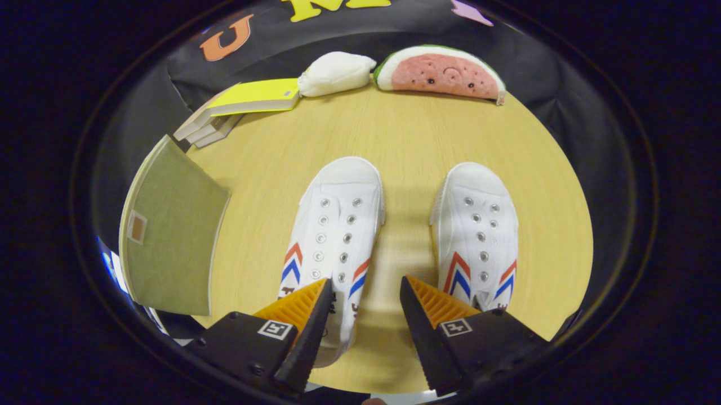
Q1. Is the spot at pixel <312, 138> nearer to the camera than the spot at pixel <252, 279>, or the other way round?
A1. The spot at pixel <252, 279>.

Q2. Tell me if the spot at pixel <246, 178> is nearer to the camera than 10 cm.
A2. Nope.

Q3. Need depth of the spot at pixel <296, 98> from the camera. Answer in centimetres.
A3. ~34.9 cm.

